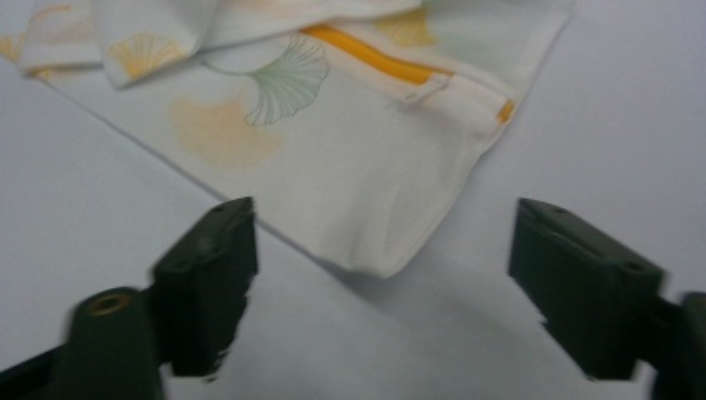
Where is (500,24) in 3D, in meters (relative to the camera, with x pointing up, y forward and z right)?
(0.091, 0.184, 0.076)

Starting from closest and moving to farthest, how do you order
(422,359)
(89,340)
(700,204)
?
(89,340)
(422,359)
(700,204)

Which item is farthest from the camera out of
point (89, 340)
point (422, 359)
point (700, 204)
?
point (700, 204)

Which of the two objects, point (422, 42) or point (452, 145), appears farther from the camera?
point (422, 42)

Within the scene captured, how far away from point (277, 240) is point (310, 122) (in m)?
0.054

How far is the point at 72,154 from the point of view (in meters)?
0.151

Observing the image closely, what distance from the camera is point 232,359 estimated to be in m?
0.115

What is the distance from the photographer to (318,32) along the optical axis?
0.177 metres

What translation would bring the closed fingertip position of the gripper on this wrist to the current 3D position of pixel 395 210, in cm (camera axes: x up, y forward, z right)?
(0.5, 2.4, 0.8)

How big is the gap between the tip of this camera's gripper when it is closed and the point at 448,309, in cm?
3.8

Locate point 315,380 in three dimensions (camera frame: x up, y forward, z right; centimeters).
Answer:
(-5.6, 11.3, -1.1)

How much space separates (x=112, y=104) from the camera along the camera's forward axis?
0.531 ft

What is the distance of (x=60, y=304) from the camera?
0.124 m

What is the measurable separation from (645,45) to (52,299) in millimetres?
277

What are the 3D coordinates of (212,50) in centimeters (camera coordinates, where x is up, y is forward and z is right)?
(7.2, 17.3, -6.7)

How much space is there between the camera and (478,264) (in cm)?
12.8

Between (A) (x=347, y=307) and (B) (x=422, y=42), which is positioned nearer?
(A) (x=347, y=307)

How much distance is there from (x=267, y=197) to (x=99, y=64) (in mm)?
115

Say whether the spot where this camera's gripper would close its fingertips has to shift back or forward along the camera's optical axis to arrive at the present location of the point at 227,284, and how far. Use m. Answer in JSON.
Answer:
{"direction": "back", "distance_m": 0.035}

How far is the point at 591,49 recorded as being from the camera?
17.5 centimetres

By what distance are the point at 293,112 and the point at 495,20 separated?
0.116m

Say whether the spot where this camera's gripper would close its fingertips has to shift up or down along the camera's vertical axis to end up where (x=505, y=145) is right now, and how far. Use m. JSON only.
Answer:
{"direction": "up", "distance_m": 0.031}

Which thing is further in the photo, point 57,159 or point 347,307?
point 57,159

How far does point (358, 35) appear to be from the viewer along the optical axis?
0.176 m

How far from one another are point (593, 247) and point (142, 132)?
0.545ft

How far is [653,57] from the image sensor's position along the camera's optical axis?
173 mm

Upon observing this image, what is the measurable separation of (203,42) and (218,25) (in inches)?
0.51
